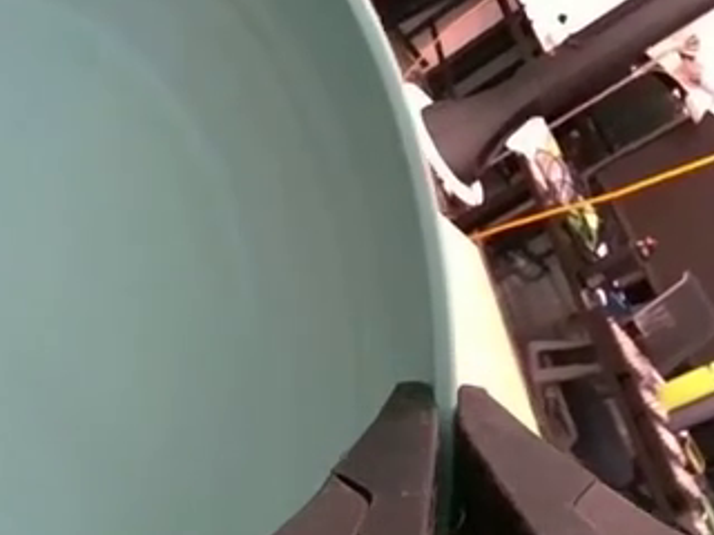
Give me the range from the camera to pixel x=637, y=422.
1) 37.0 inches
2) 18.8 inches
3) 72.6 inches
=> 3
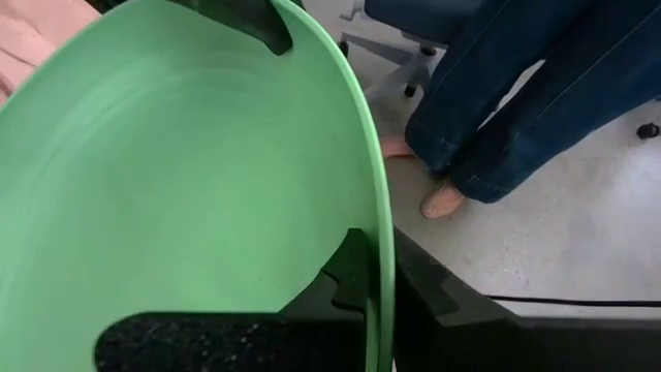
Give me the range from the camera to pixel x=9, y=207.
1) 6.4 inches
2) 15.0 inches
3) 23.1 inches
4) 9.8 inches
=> 1
